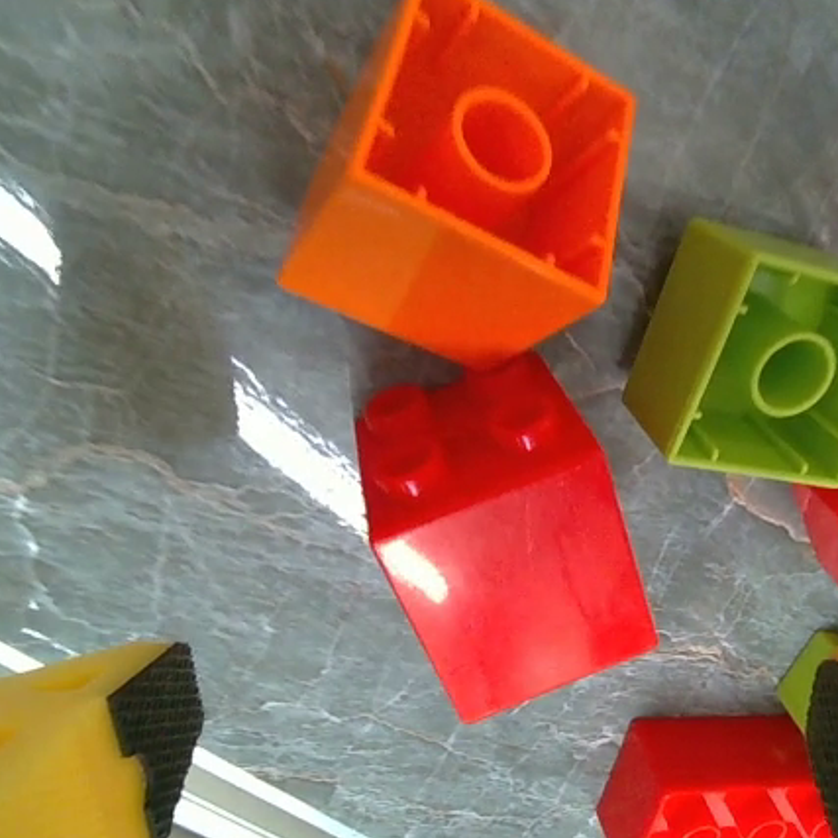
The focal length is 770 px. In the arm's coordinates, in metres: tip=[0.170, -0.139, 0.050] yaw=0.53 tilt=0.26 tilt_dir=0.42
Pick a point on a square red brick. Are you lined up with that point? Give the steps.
Square red brick: at (503, 534)
Spot straight below the gripper: (480, 616)
Gap right in the image ~ 0.004 m
Gap up in the image ~ 0.013 m
Image right, in the arm's axes = (cos(yaw), sin(yaw)) = (cos(0.53), sin(0.53)) = (0.863, 0.506)
Image up, in the arm's axes = (-sin(yaw), cos(yaw)) = (-0.506, 0.863)
Move = gap right * image right + gap up * image up = 0.004 * (0.863, 0.506) + 0.013 * (-0.506, 0.863) = (-0.003, 0.013) m
Goal = tip + move = (0.170, -0.139) + (-0.003, 0.013) = (0.167, -0.126) m
Length of the move = sqrt((-0.003)**2 + 0.013**2) = 0.013 m
Lined up (within 0.02 m)? 0.013 < 0.02, so yes
